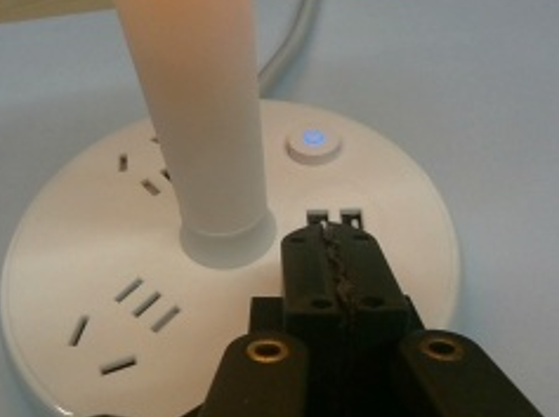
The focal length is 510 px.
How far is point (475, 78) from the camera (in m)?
0.22
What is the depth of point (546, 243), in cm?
16.3
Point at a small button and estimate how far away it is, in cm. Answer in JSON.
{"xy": [312, 140], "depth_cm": 14.8}
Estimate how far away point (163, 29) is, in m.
0.08
